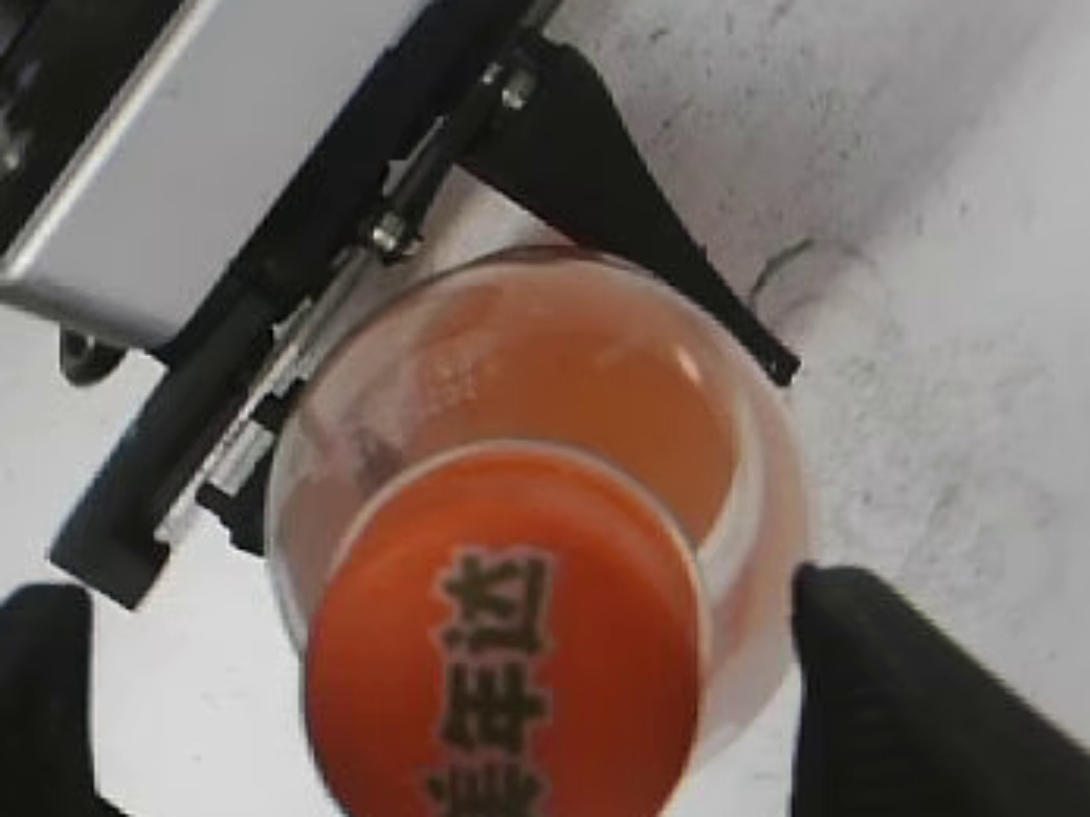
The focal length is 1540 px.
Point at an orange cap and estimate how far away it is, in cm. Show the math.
Position in the image: (504, 648)
Opposite edges: (306, 667), (698, 667)
Apparent span = 698 - 306 = 392 px
Actual span ~ 2.8 cm
Depth = focal length * actual span / apparent span = 1540 * 2.8 / 392 = 11.0 cm
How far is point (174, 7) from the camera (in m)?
0.175
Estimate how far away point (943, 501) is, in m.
0.333
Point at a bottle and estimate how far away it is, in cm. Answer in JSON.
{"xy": [538, 516], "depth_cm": 10.8}
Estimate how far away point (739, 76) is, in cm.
32.8
